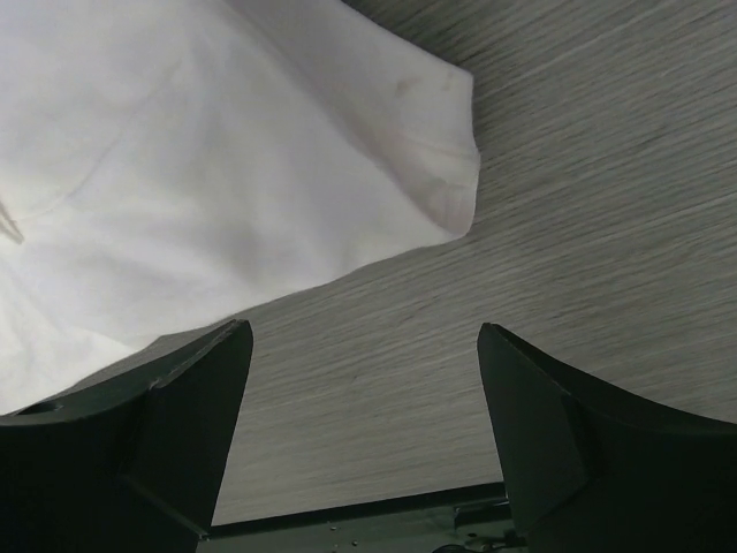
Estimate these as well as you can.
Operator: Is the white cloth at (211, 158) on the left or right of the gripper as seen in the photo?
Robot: left
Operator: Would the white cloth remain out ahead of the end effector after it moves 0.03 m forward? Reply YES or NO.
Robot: YES
